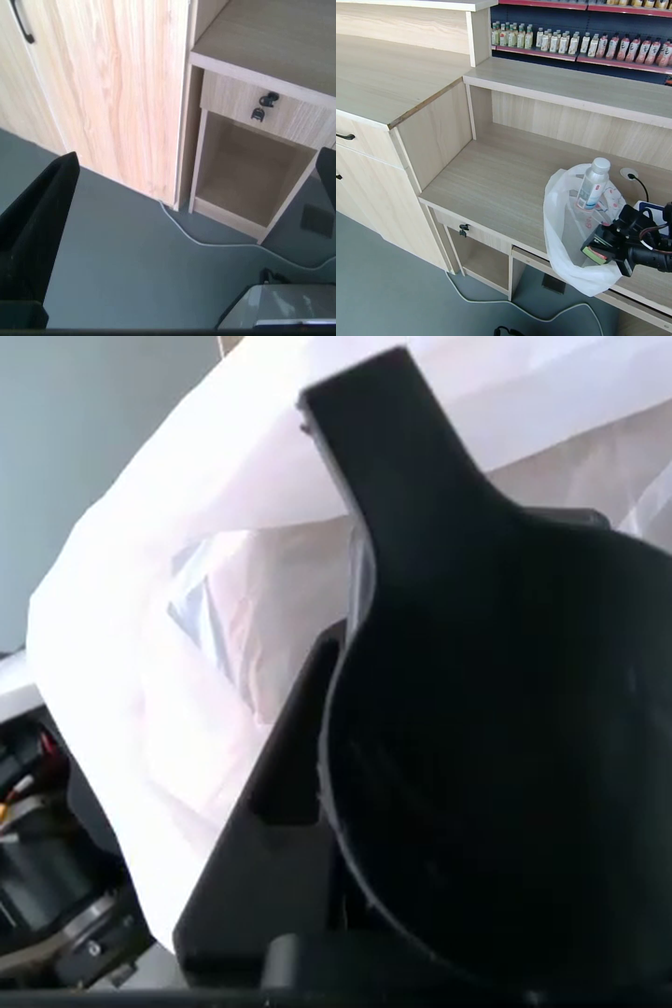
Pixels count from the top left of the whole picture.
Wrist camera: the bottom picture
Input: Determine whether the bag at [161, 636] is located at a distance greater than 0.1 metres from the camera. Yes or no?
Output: yes
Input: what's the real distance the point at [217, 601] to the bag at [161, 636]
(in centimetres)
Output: Looks like 2.2 centimetres.
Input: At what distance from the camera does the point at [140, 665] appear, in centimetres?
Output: Maybe 21.1 centimetres.
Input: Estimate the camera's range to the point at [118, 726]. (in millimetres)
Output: Around 207 millimetres.
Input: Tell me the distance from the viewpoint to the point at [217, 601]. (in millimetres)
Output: The point at [217, 601] sits about 216 millimetres away.
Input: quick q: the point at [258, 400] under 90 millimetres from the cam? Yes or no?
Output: no
